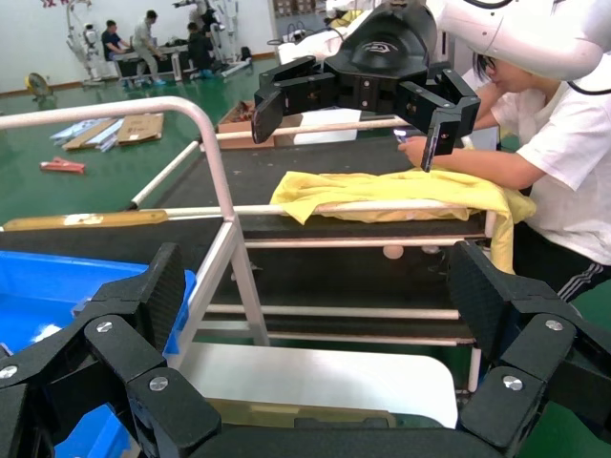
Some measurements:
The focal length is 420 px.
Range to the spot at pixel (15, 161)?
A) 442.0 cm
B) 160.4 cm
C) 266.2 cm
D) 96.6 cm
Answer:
A
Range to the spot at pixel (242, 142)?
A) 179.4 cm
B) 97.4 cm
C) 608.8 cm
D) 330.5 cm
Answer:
A
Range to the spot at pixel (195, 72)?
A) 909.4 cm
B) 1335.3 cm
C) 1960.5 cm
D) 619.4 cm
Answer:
D
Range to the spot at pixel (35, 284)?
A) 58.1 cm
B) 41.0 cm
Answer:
A
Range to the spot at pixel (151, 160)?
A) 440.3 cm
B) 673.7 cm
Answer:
A
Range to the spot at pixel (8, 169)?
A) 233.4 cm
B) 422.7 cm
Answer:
B
